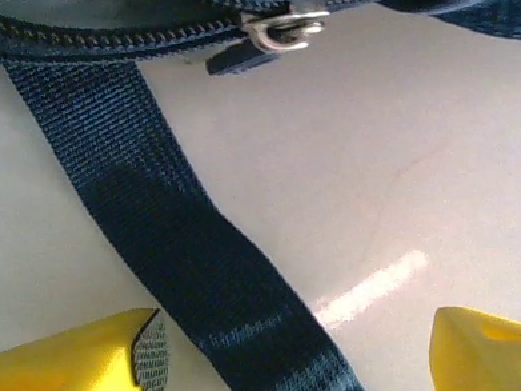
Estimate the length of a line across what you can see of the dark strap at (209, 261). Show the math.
True span ≈ 2.4 cm
Edges: (156, 300), (244, 236)
Span in pixels = √((244 - 156)² + (300 - 236)²) = 109 px
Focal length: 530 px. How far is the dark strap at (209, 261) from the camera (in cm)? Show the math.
Distance from the camera = focal length · true span / span in pixels = 530 · 2.4 / 109 = 11.7 cm
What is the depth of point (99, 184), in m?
0.112
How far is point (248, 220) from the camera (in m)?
0.126
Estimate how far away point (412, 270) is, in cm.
14.2
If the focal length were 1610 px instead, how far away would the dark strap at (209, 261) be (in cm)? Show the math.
Distance from the camera = focal length · true span / span in pixels = 1610 · 2.4 / 109 = 35.4 cm
